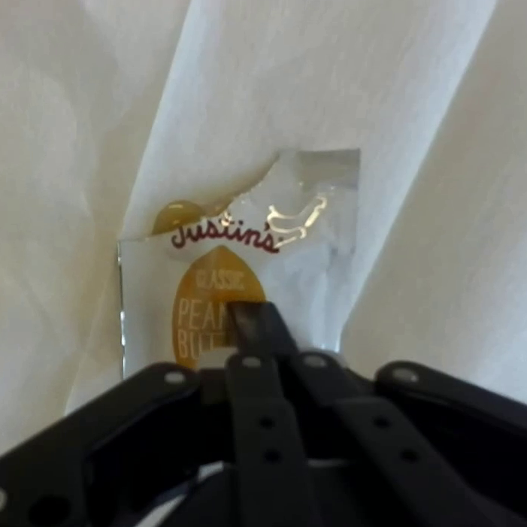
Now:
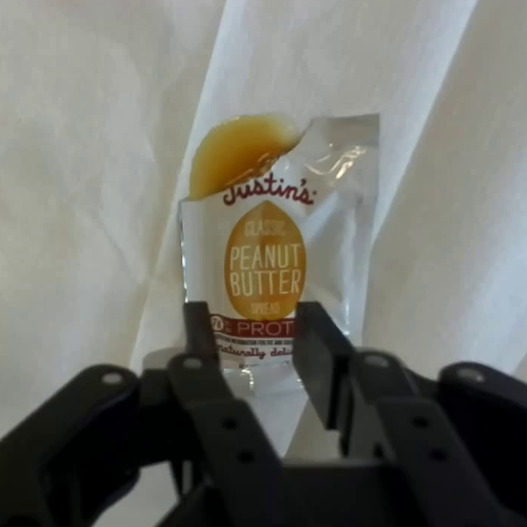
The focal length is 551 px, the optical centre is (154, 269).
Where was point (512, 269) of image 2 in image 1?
[501, 369]
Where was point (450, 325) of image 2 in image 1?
hidden
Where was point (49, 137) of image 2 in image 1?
out of view
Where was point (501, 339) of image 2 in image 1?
hidden
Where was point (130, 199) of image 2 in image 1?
[59, 259]
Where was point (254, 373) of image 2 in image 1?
hidden
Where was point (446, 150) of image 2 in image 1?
[430, 228]
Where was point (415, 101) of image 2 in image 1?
[396, 170]
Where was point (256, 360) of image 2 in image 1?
hidden
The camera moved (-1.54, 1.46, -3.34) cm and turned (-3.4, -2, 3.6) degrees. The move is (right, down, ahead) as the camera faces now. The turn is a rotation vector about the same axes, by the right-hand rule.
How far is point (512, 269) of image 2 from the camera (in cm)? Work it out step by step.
Same point in image 1: (501, 369)
Lens distortion: small
With the camera's turn undone = (501, 369) rotated by (3.4, 2, -3.6) degrees = (530, 315)
Disparity in y = 315 - 269 = 46 px
Pixels from centre = 315 - 269 = 46 px
Depth = (focal length * move down - pixels from centre * move ahead) / disparity = (551 * 1.46 - 46 * (-3.34)) / 46 = (804.46 - (-153.64)) / 46 = 958.1 / 46 = 20.8 cm
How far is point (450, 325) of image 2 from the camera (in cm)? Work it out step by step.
Same point in image 1: hidden, so can't triangulate
Depth ~ 22.3 cm
